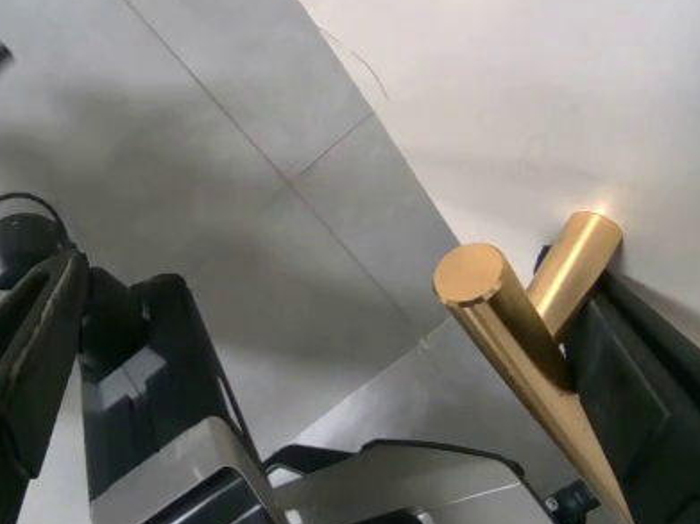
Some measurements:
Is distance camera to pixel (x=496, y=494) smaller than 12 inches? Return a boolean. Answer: false
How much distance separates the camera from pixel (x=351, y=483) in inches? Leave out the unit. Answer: 30.0
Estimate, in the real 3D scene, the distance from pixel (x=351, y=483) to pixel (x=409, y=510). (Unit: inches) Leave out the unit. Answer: 3.2
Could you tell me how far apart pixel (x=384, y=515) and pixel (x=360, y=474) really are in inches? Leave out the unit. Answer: 2.4
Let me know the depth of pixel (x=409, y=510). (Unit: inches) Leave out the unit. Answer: 28.5
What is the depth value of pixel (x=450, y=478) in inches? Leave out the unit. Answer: 28.7
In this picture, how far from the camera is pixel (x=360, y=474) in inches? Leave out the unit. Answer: 30.2
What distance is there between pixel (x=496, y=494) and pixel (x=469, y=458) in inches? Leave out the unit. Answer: 2.0
